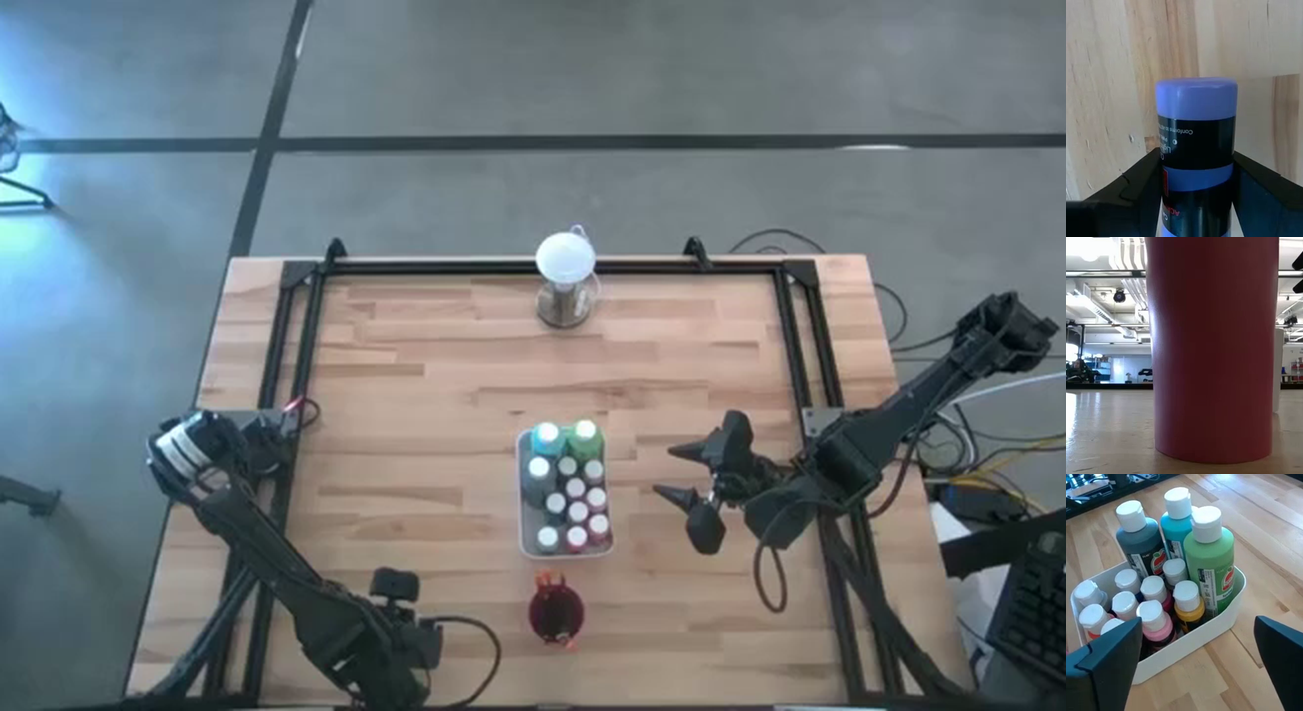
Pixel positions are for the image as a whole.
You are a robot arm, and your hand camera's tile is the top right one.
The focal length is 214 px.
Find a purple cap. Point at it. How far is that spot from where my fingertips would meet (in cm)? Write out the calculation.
Where the fingertips would meet: pixel (1195, 157), depth: about 11.0 cm
Purple cap: pixel (1197, 100), depth: about 7.5 cm
Ahead = object depth - fingertip depth = 7.5 - 11.0 = -3.5 cm
Right of the fingertips: about -0.2 cm
Down from the fingertips: about -2.6 cm
Distance = sqrt(ahead^2 + right^2 + down^2) = sqrt((-3.5)^2 + (-0.2)^2 + (-2.6)^2) = 4.4 cm
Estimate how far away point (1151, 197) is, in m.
0.076
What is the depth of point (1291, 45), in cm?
11.4
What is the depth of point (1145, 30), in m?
0.108
